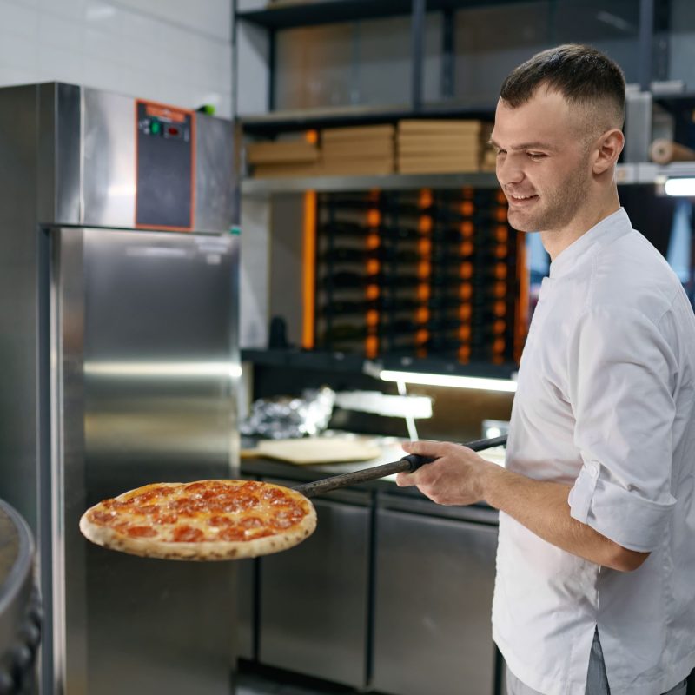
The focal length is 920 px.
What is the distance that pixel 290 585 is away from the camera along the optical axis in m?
3.61

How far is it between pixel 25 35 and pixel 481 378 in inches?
82.2

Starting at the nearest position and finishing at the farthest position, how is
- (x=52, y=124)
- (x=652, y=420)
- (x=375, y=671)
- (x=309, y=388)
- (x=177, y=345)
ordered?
1. (x=652, y=420)
2. (x=52, y=124)
3. (x=177, y=345)
4. (x=375, y=671)
5. (x=309, y=388)

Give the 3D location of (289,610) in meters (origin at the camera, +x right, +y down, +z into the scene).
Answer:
(-0.23, 1.03, 3.62)

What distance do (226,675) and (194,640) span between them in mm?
232

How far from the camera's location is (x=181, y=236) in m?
2.88

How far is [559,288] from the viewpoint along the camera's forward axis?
152 centimetres

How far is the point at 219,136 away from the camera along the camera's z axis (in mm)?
2949

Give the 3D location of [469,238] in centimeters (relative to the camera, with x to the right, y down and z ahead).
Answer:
(65, -58, 488)

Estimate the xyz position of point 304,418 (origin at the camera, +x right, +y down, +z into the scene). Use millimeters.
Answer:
(-188, 309, 4027)

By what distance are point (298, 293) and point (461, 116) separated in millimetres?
1194

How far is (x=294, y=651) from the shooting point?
3623mm

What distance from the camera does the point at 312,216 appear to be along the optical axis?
175 inches

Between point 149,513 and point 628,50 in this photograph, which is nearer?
point 149,513

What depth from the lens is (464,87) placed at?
4.08 meters

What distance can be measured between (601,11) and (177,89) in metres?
1.78

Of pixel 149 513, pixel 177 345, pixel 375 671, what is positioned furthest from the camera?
pixel 375 671

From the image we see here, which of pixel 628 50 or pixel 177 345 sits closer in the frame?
pixel 177 345

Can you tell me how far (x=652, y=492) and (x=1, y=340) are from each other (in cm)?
190

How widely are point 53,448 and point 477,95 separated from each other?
2.45 metres

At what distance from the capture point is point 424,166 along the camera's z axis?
3674 millimetres

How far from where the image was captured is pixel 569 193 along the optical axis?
1506 millimetres

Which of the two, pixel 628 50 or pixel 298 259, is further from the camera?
pixel 298 259
